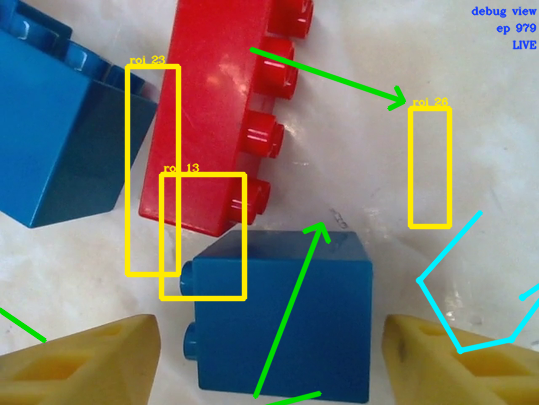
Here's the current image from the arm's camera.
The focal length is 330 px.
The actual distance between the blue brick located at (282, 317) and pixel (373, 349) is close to 5 centimeters.
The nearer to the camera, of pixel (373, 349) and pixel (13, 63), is pixel (13, 63).
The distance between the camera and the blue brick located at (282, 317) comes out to 7 centimeters.
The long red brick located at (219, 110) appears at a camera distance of 7 centimeters.
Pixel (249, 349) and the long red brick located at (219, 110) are 5 centimeters apart.
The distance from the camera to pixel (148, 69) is 10 centimeters.
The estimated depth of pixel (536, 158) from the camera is 9 centimeters.
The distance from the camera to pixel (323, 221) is 10 centimeters.
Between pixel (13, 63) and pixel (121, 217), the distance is 5 centimeters.
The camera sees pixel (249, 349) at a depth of 7 centimeters.
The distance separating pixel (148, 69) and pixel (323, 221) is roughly 7 centimeters.
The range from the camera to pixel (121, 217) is 11 centimeters.
